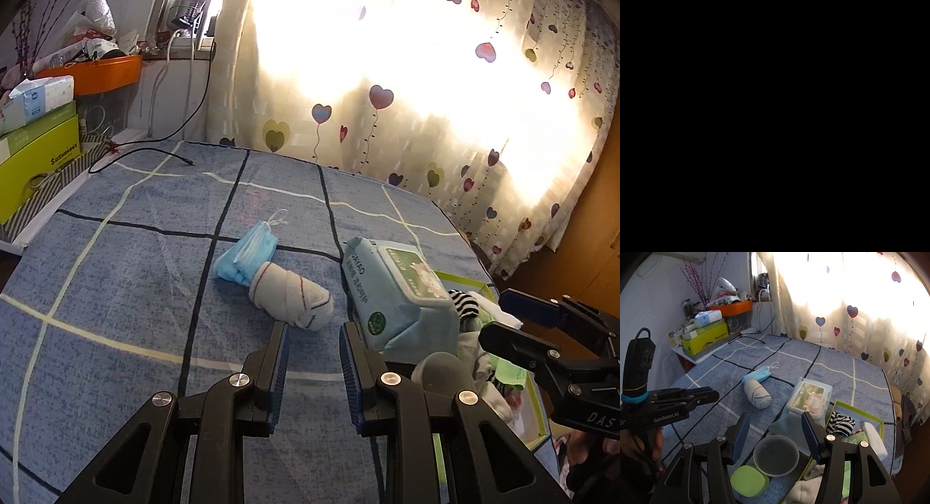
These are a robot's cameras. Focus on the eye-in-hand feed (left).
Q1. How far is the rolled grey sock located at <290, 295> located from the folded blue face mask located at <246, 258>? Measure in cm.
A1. Somewhere around 5.8 centimeters.

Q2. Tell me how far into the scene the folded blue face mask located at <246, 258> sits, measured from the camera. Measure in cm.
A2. The depth is 24.6 centimeters.

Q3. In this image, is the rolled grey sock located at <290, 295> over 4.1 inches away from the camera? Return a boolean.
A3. True

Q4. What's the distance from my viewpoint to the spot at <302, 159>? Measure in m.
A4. I'd say 0.577 meters.

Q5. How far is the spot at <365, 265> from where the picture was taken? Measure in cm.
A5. 28.6 centimeters or so.

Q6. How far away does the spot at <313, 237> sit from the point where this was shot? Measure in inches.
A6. Close to 14.3 inches.

